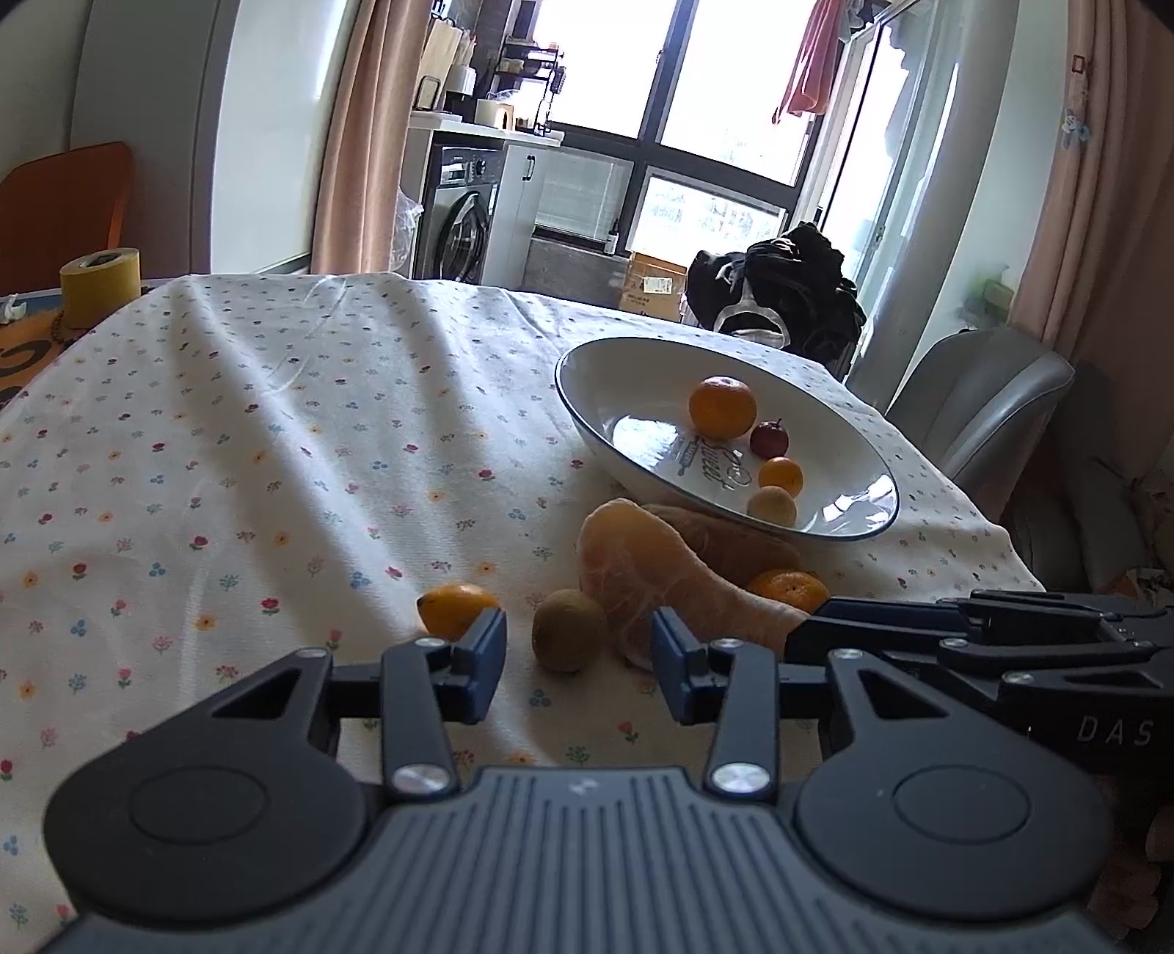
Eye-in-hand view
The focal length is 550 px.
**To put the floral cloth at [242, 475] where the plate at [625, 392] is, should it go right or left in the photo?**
Right.

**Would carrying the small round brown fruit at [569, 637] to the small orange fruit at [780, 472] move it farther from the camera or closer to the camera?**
Farther.

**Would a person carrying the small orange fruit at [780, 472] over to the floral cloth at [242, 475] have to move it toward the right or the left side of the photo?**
Left.

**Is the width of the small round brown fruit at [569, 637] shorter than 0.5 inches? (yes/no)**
No.

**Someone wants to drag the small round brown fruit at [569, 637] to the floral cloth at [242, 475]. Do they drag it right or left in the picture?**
Left.

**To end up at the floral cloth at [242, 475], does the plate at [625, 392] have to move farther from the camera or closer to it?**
Closer.

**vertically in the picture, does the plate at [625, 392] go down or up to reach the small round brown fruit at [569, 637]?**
Down.

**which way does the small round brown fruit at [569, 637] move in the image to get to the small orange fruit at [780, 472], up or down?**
Up.

